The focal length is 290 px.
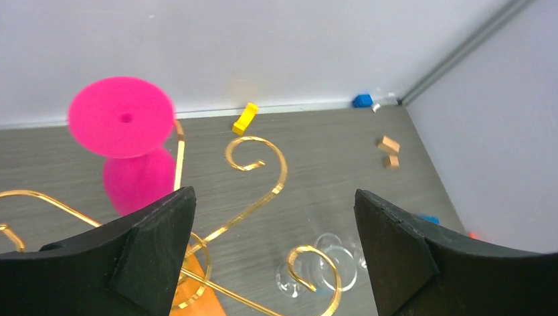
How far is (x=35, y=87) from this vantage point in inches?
18.21

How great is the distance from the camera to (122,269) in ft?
0.27

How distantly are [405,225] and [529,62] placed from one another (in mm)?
741

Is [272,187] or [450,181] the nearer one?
[272,187]

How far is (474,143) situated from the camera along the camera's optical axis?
0.72 m

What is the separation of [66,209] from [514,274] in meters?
0.57

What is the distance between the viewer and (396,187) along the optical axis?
725mm

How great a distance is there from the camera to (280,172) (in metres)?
0.64

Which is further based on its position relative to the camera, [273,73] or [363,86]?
[363,86]

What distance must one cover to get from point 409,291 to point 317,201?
1.811 ft

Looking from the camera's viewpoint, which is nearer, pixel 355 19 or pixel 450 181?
pixel 355 19

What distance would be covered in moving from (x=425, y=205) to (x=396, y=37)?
0.41m

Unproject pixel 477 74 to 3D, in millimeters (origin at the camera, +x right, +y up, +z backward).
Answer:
(485, 204, -700)

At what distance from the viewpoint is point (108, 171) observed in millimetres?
293

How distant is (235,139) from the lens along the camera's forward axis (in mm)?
628

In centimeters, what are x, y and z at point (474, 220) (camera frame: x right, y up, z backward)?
(50.6, -16.2, -74.1)

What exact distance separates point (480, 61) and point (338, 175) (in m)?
0.44

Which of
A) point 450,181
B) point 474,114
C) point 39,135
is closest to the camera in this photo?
point 39,135

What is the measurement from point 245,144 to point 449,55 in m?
0.57

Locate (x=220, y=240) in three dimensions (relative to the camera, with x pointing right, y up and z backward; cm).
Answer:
(-10.8, -15.3, -53.4)

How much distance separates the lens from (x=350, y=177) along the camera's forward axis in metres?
0.69

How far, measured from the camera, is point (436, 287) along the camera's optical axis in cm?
7.3

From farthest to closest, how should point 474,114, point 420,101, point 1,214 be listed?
point 420,101 → point 474,114 → point 1,214
